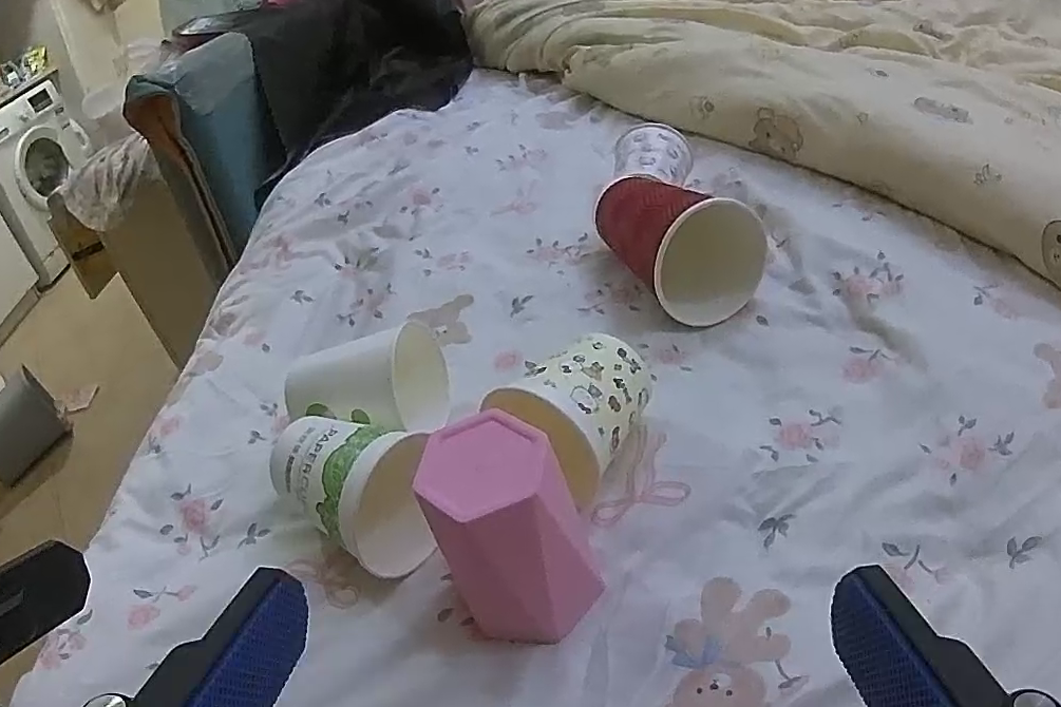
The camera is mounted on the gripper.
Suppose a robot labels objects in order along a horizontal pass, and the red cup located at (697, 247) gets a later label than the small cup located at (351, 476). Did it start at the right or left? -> Left.
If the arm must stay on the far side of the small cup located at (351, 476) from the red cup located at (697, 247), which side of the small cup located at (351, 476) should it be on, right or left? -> Left.
